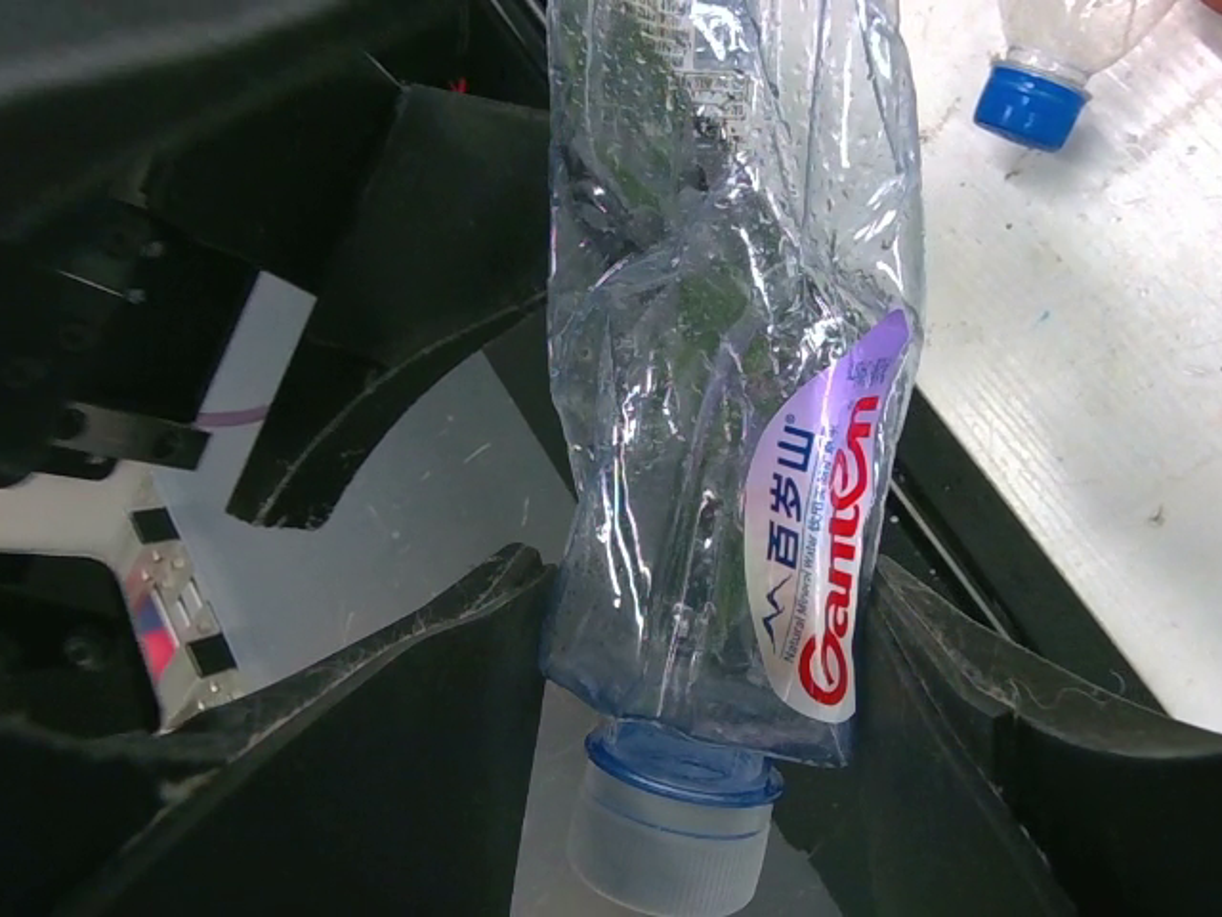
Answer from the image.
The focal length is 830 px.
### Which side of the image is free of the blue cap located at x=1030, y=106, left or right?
left

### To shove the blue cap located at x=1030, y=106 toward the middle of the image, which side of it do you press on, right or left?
right

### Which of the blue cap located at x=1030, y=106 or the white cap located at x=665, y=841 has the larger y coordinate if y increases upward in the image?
the blue cap

